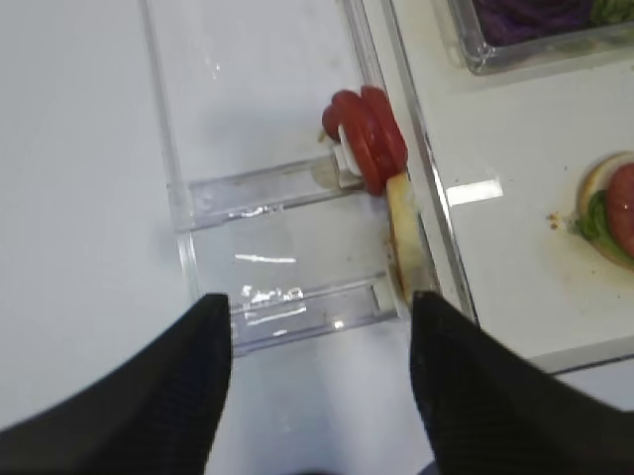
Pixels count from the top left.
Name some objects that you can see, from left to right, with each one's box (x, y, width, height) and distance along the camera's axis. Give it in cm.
- clear plastic container: [143, 0, 259, 354]; 37.5 cm
- red tomato slice: [322, 105, 19, 37]; 34.7 cm
- red tomato slice: [333, 91, 66, 96]; 33.1 cm
- red tomato slice: [333, 91, 52, 105]; 32.4 cm
- red tomato slice: [362, 86, 45, 86]; 33.5 cm
- bread slice: [386, 173, 41, 133]; 28.5 cm
- white cutting board: [394, 0, 240, 370]; 37.9 cm
- clear plastic container: [448, 0, 186, 75]; 35.4 cm
- purple cabbage: [474, 0, 119, 46]; 36.8 cm
- green lettuce: [576, 190, 58, 75]; 34.2 cm
- bread slice: [577, 151, 57, 120]; 35.6 cm

